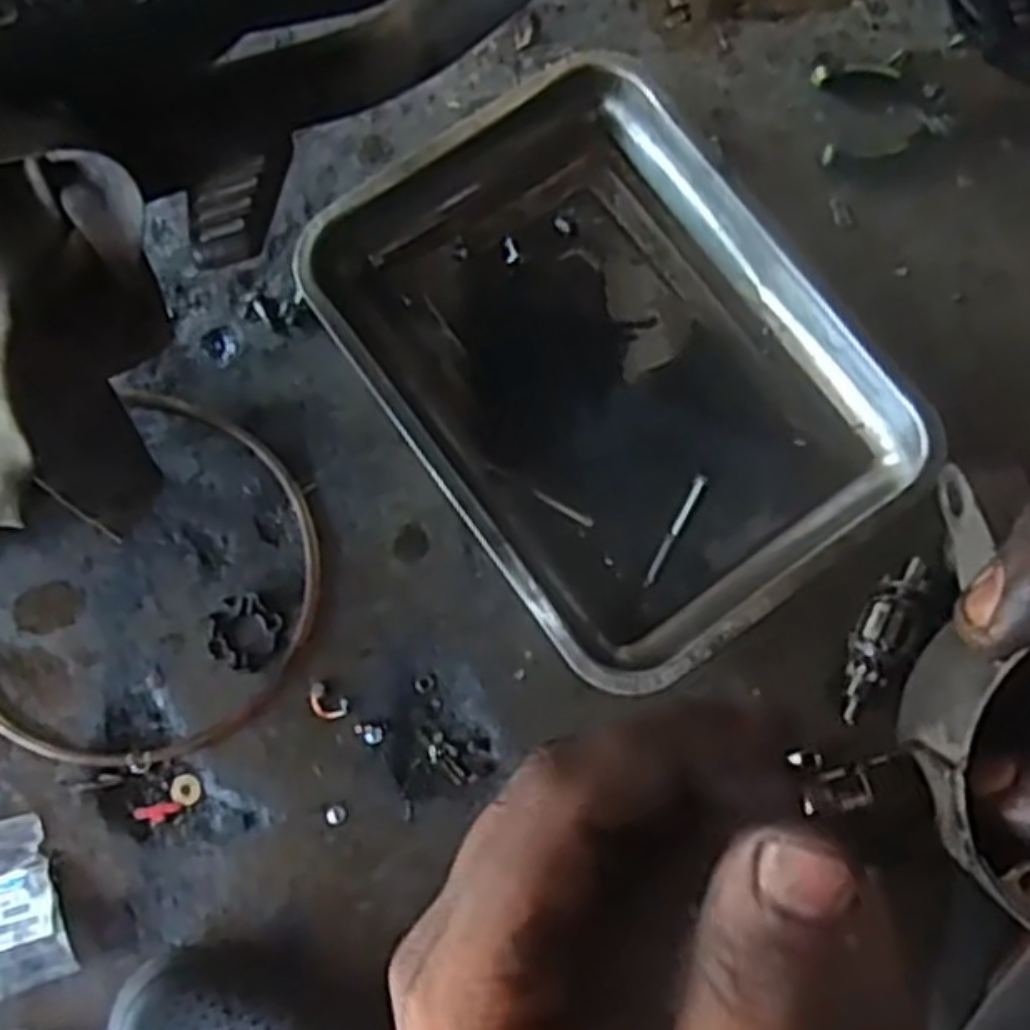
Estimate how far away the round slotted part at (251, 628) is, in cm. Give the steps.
Edge pixels: (248, 592), (248, 673)
Physical size ~ 4.7 cm
Size in pixels = 673 - 592 = 81 px
Focal length ~ 1090 px
Distance = focal length * physical size / size in pixels = 1090 * 4.7 / 81 = 63.2 cm
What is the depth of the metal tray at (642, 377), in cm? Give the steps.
Edge pixels: (446, 129), (788, 597)
Physical size ~ 35.1 cm
Size in pixels = sqrt((788 - 446)**2 + (597 - 129)**2) = 580 px
Distance = focal length * physical size / size in pixels = 1090 * 35.1 / 580 = 66.0 cm
